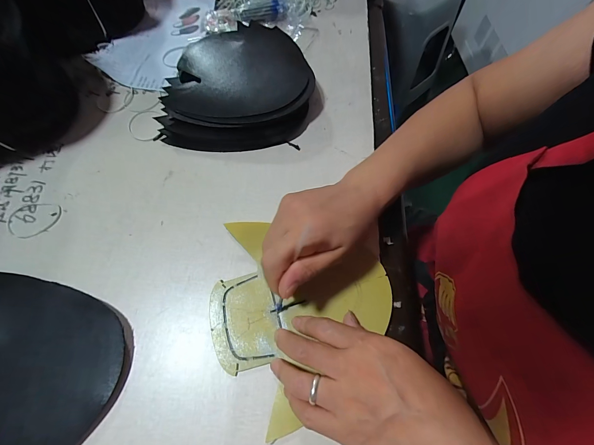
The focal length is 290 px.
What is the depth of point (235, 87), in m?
0.382
